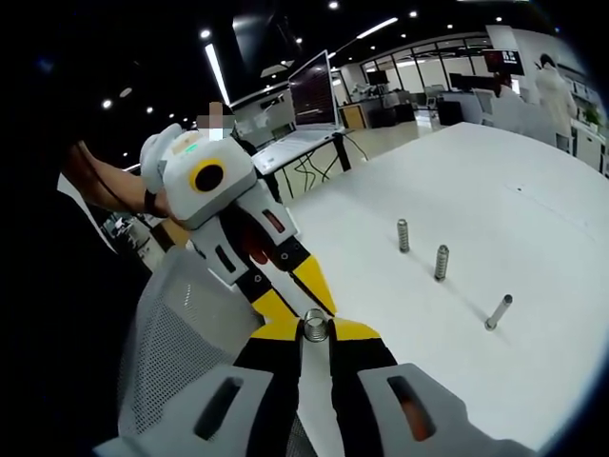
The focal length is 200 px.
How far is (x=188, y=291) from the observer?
251 mm

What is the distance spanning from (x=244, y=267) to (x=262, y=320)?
0.207 m

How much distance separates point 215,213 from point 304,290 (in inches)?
3.87

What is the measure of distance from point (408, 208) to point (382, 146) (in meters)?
3.293

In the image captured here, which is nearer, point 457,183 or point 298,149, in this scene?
point 457,183

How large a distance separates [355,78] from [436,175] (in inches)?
248.39

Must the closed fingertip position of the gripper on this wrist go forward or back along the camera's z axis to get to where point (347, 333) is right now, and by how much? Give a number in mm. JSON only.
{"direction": "back", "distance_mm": 36}

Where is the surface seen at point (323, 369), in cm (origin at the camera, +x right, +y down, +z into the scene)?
(1.3, 16.3, 20.0)

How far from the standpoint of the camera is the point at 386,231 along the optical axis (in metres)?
0.352

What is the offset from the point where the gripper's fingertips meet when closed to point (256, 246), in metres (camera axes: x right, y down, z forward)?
(-0.057, -0.049, 0.060)

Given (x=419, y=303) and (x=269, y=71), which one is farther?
(x=269, y=71)

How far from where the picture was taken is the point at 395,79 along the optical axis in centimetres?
428.8

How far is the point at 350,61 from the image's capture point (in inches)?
175.09

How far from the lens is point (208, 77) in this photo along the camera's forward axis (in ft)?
10.736

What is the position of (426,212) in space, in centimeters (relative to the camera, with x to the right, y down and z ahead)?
(22.3, -3.9, 34.8)

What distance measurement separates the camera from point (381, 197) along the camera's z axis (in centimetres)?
44.8

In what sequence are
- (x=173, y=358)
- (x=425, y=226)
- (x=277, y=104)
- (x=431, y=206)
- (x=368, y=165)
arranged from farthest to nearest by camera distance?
1. (x=277, y=104)
2. (x=368, y=165)
3. (x=431, y=206)
4. (x=425, y=226)
5. (x=173, y=358)

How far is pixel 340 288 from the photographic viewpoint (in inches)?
11.53

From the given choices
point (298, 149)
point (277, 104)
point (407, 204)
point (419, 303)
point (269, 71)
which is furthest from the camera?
point (277, 104)

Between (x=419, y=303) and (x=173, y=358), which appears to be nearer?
(x=173, y=358)

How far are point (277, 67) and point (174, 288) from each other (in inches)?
241.98

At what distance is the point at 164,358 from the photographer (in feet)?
0.491

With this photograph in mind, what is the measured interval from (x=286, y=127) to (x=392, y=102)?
10.421 ft

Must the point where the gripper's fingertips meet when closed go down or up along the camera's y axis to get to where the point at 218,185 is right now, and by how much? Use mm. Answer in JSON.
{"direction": "up", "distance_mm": 97}

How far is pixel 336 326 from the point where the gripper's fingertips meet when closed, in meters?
0.029

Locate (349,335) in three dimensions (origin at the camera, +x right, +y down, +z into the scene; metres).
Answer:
(0.018, 0.050, 0.087)

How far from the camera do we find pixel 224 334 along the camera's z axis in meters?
0.255
